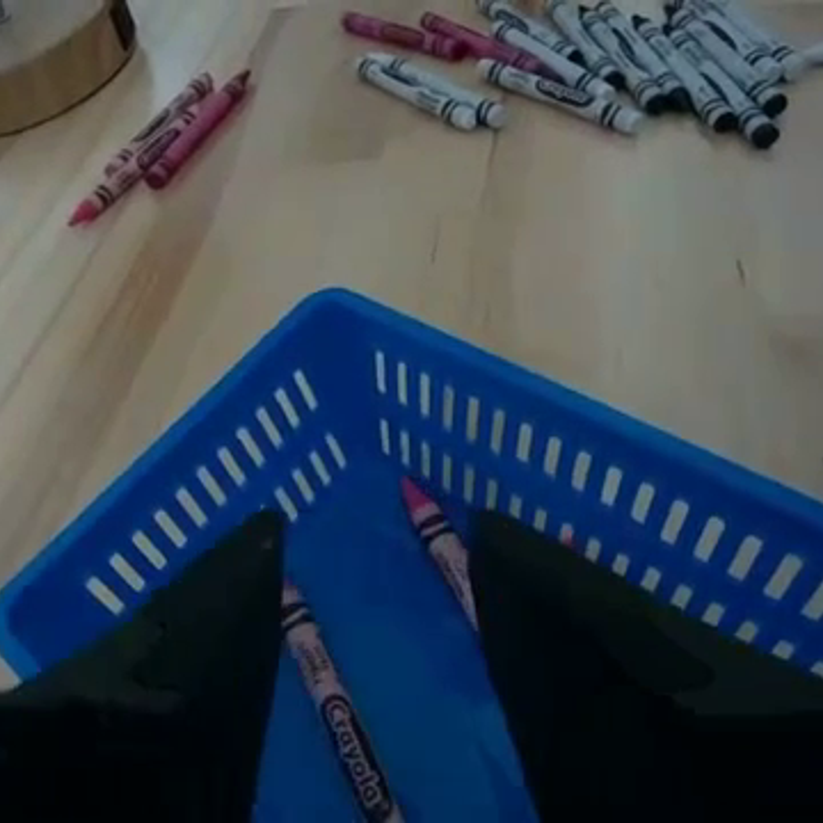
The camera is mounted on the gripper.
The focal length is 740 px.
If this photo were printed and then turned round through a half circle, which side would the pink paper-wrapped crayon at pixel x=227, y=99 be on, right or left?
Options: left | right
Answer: right
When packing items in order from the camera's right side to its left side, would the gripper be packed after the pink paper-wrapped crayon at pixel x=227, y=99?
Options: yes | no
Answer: no
